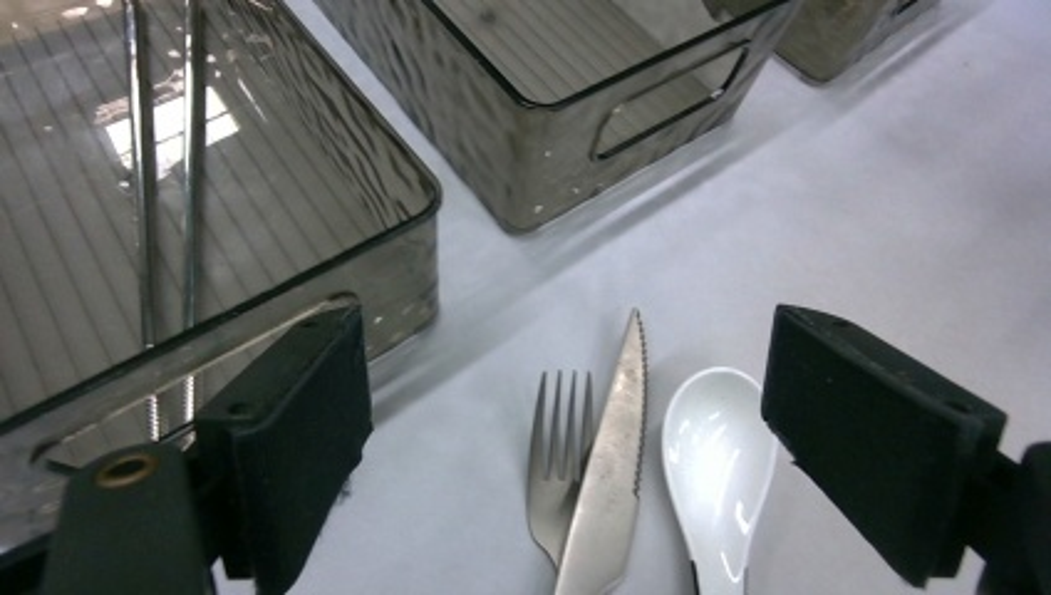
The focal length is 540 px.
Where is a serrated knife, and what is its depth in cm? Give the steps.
Pixel: (596, 551)
Endpoints: (591, 451), (639, 463)
Apparent size = √((639 - 591)² + (463 - 451)²) = 49 px
Actual size ≈ 1.7 cm
Depth = focal length × actual size / apparent size = 540 × 1.7 / 49 = 18.7 cm
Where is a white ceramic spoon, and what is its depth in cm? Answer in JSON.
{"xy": [720, 442], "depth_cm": 20.5}
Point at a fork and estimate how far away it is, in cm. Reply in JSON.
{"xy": [558, 449], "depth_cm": 19.6}
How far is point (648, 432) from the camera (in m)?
0.206
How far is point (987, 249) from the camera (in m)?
0.266
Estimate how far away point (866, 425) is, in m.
0.075
